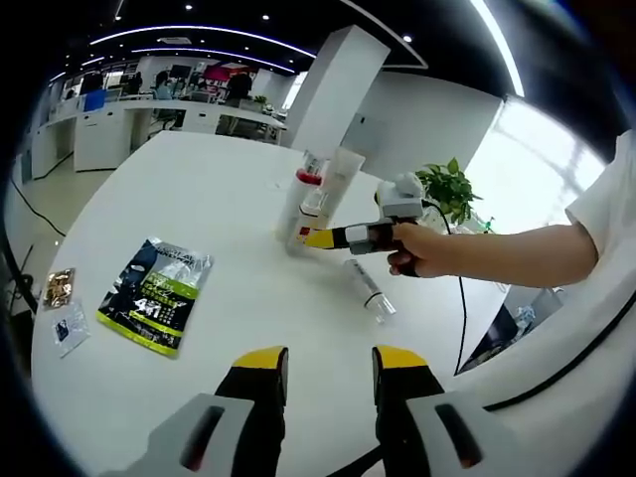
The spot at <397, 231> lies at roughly 11 in from the camera.
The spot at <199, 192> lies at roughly 15 in from the camera.
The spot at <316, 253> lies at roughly 15 in from the camera.
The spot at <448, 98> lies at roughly 75 in from the camera.
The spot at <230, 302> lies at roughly 9 in from the camera.
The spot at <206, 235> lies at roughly 12 in from the camera.
